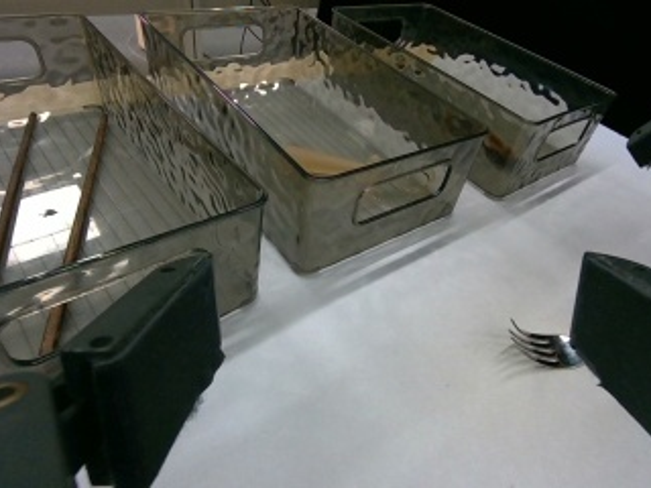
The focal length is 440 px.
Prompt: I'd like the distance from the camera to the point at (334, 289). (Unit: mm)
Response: About 280 millimeters

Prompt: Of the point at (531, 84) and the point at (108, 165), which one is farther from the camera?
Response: The point at (531, 84)

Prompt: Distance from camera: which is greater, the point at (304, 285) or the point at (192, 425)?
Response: The point at (304, 285)

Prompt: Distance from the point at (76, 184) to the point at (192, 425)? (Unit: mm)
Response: About 200 millimeters

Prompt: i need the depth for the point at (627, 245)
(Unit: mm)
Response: About 353 millimeters

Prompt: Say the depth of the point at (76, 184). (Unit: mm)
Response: About 319 millimeters

